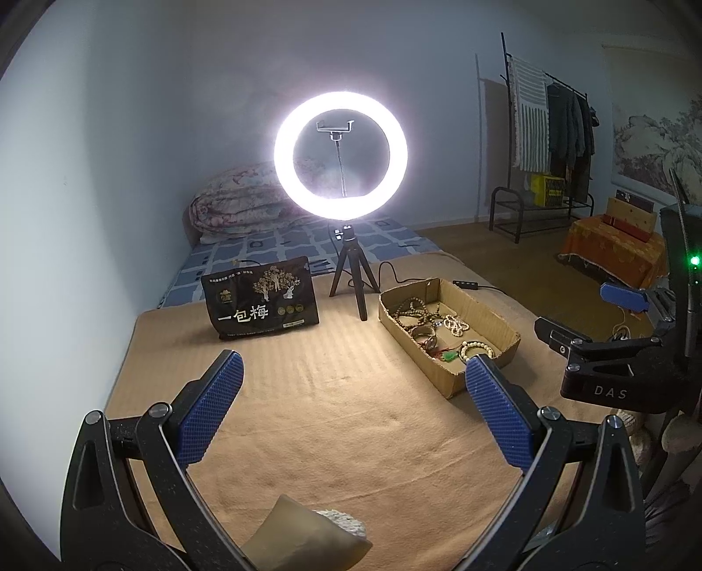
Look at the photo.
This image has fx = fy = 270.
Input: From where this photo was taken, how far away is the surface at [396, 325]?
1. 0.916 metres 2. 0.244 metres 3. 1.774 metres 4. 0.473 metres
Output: 4
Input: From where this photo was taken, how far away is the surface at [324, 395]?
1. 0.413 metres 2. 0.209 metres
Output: 1
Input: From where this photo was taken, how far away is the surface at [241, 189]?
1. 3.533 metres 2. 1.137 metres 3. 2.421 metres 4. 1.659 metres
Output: 2
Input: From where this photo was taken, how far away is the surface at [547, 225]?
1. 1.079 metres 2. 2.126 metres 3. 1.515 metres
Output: 2
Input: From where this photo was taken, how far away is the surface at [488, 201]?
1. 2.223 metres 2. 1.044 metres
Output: 1
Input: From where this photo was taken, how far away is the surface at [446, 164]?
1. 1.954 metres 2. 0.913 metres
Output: 1
